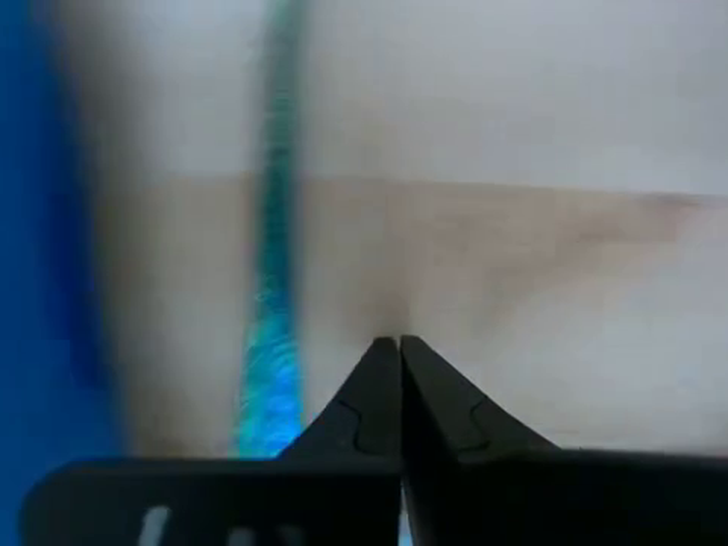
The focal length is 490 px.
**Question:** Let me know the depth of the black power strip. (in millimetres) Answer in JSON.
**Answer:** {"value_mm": null}

**Question:** Point to a teal strip, then give the depth in millimetres. Answer in JSON.
**Answer:** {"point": [273, 228], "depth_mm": 105}

**Question:** The spot at (164, 375) — depth? (in millimetres) Answer in JSON.
**Answer:** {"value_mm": 113}

**Question:** Report the depth value at the spot at (636, 385). (in millimetres) Answer in JSON.
**Answer:** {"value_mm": 132}

